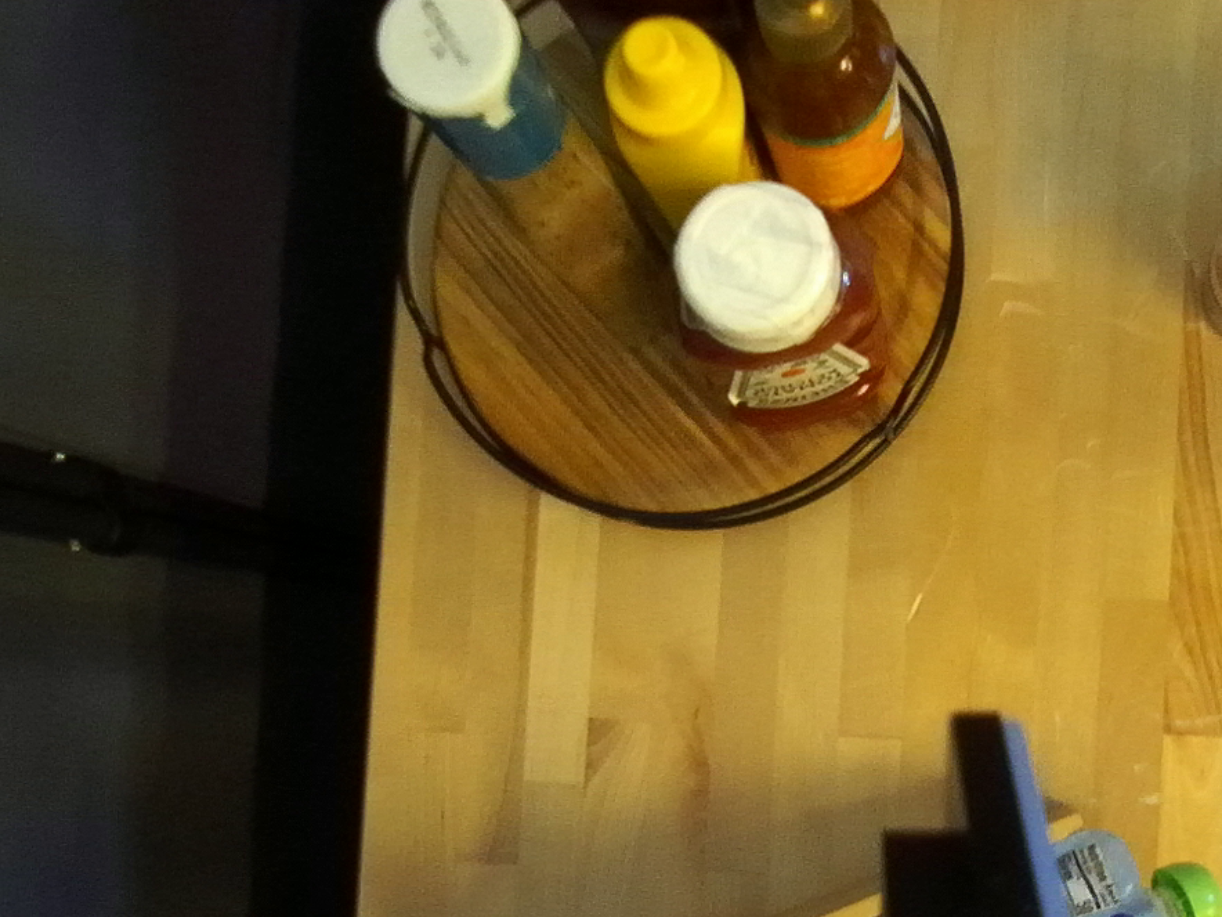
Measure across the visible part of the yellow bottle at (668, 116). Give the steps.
True size ≈ 4.8 cm
Opposite edges: (619, 146), (738, 75)
Apparent size = √((738 - 619)² + (146 - 75)²) = 139 px
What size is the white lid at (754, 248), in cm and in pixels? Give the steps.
True size ≈ 5.4 cm
Opposite edges: (741, 183), (775, 350)
Apparent size = √((775 - 741)² + (350 - 183)²) = 170 px
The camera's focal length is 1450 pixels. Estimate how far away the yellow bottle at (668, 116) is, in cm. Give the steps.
Depth = focal length × true size / apparent size = 1450 × 4.8 / 139 = 50.1 cm
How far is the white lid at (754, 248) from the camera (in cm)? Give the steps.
Depth = focal length × true size / apparent size = 1450 × 5.4 / 170 = 46.1 cm
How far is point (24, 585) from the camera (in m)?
0.662
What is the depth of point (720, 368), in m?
0.527
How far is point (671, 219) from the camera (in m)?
0.554
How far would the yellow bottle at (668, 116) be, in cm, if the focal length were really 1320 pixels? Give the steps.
Depth = focal length × true size / apparent size = 1320 × 4.8 / 139 = 45.6 cm
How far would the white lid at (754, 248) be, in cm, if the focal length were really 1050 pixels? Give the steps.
Depth = focal length × true size / apparent size = 1050 × 5.4 / 170 = 33.4 cm
